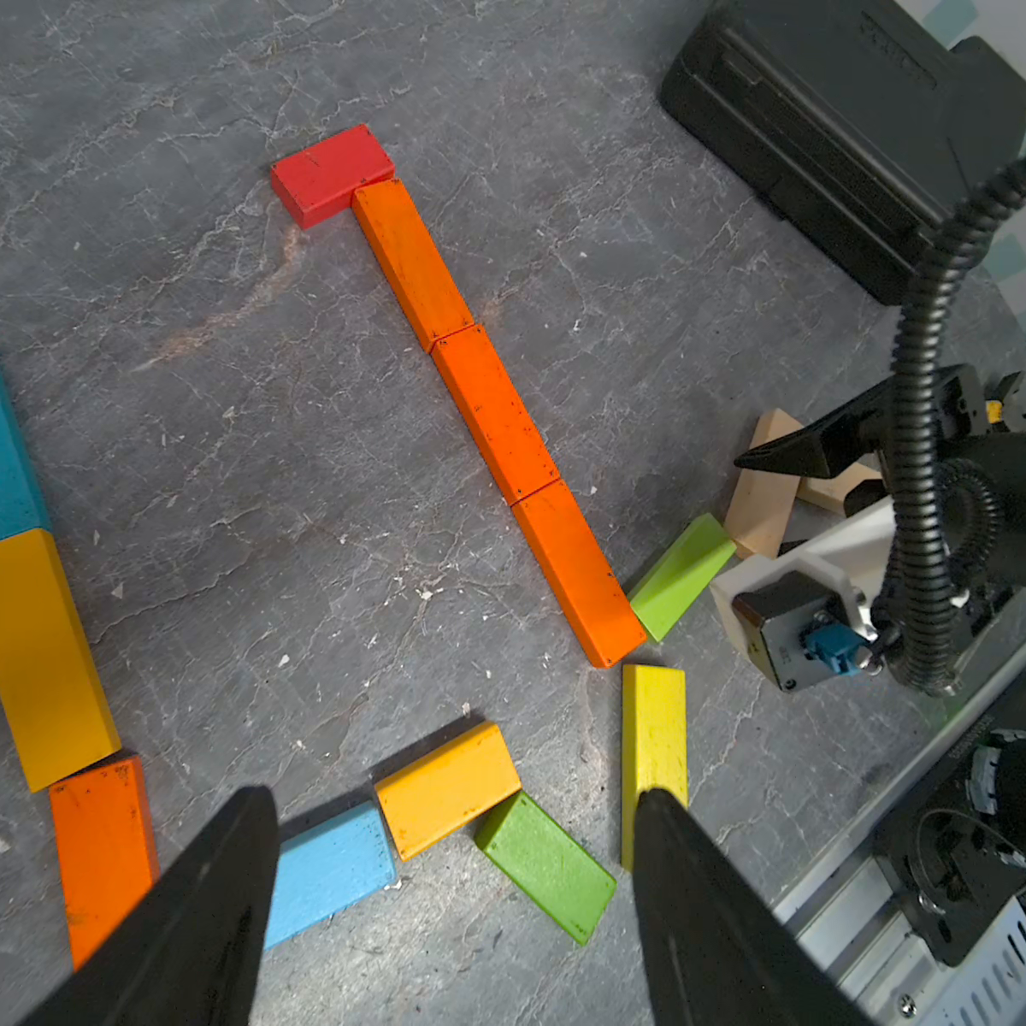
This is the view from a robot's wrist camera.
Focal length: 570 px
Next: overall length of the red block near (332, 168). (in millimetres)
63 mm
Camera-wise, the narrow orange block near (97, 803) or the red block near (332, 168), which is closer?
the narrow orange block
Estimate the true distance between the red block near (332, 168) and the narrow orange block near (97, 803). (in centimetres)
29.5 cm
